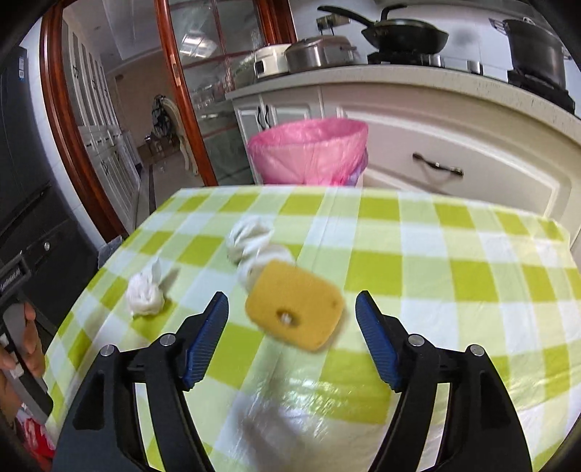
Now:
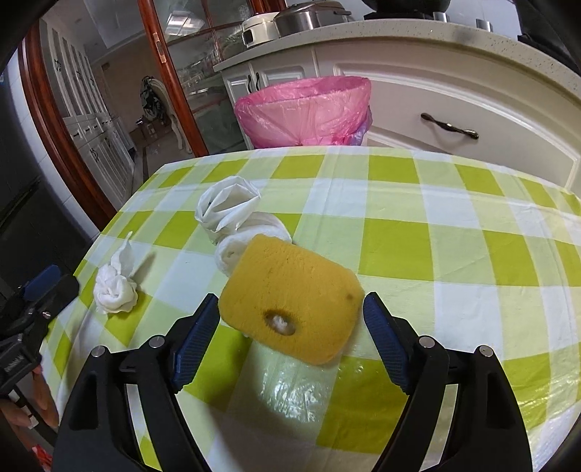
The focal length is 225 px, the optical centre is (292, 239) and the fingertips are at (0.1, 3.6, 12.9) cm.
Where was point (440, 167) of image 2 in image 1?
[420, 206]
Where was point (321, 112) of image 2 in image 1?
[323, 156]
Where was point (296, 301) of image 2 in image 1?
[298, 303]
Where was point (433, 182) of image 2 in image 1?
[412, 219]
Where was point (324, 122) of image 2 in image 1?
[325, 165]
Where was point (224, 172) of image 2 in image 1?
[238, 204]
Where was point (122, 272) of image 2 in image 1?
[153, 281]
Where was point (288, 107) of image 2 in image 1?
[295, 149]
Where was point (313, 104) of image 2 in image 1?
[316, 149]
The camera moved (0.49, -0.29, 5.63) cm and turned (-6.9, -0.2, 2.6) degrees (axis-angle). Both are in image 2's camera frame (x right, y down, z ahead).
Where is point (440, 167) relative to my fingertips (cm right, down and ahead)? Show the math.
Same point in image 1: (420, 206)
Lens distortion: too large to triangulate
Depth ≈ 21.2 cm
Right of the camera ≈ 17.5 cm
Down from the camera ≈ -8.5 cm
From the fingertips = (right, down, depth) − fingertips = (17.5, -8.5, 21.2) − (0.1, 3.6, 12.9) = (17.4, -12.1, 8.3) cm
Between the fingers? no
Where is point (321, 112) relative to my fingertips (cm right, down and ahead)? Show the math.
Same point in image 1: (323, 156)
Lens distortion: too large to triangulate
Depth ≈ 27.2 cm
Right of the camera ≈ 4.1 cm
Down from the camera ≈ -17.7 cm
From the fingertips = (right, down, depth) − fingertips = (4.1, -17.7, 27.2) − (0.1, 3.6, 12.9) = (4.0, -21.3, 14.3) cm
Between the fingers? no
